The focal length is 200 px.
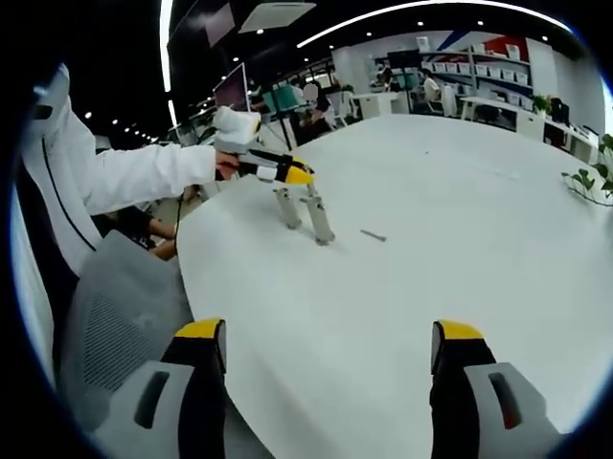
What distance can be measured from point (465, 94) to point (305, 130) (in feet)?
13.195

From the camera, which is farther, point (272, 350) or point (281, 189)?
point (281, 189)

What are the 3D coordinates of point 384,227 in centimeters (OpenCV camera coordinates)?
(9.0, -1.1, 27.2)

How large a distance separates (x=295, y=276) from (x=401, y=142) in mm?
510

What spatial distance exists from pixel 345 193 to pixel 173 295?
35.7 centimetres

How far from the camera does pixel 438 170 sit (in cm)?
35.6

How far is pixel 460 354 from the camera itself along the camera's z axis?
6.1 centimetres

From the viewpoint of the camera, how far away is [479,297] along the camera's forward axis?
5.97 inches

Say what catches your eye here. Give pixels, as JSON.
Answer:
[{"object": "grey chair", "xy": [115, 325]}]

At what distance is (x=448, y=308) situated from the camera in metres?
0.159

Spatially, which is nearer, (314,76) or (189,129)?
(189,129)

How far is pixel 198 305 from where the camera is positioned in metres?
0.246

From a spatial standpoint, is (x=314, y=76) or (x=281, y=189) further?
(x=314, y=76)

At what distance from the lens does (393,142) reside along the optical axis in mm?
540

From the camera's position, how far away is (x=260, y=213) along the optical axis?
399 mm

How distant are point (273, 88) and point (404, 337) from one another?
2083 mm

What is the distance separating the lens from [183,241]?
414 mm

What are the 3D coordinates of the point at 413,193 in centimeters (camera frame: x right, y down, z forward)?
(16.0, -7.0, 31.7)
